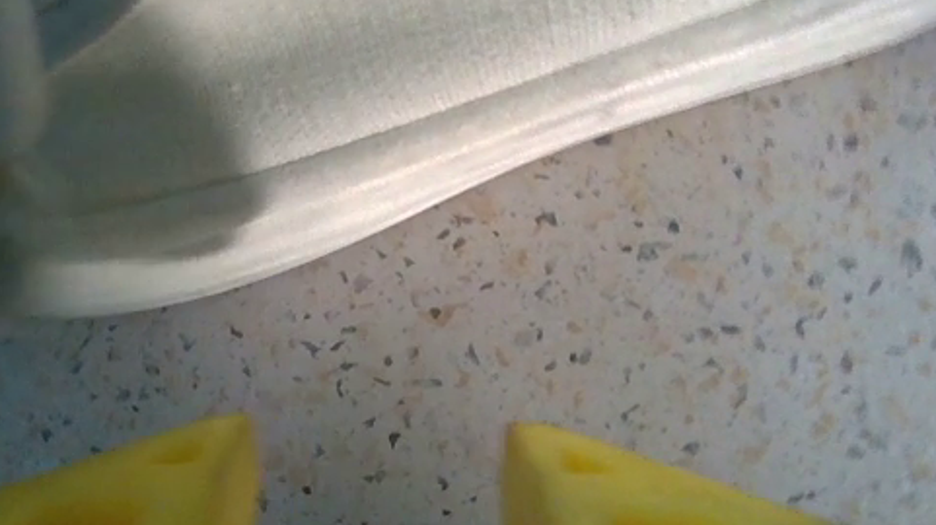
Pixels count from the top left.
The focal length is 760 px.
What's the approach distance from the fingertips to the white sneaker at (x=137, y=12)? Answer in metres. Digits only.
0.017
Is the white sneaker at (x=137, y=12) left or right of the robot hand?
left
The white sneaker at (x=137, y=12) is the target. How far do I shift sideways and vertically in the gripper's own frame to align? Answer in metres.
left by 0.028 and up by 0.051
